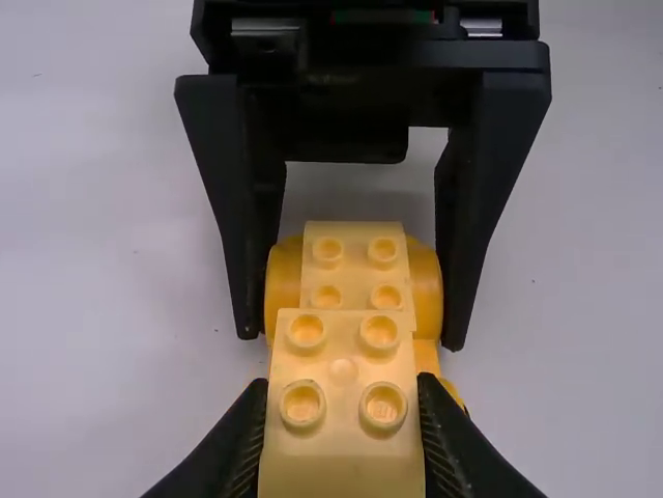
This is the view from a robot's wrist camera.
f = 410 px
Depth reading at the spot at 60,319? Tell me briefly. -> Roughly 14.9 cm.
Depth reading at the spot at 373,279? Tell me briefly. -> Roughly 11.4 cm.
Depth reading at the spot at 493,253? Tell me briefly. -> Roughly 17.2 cm.
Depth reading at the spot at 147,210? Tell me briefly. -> Roughly 18.1 cm.
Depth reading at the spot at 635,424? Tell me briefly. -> Roughly 13.3 cm.
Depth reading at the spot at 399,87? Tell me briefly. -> Roughly 11.4 cm.
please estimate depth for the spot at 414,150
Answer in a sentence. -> It's 20.9 cm away.
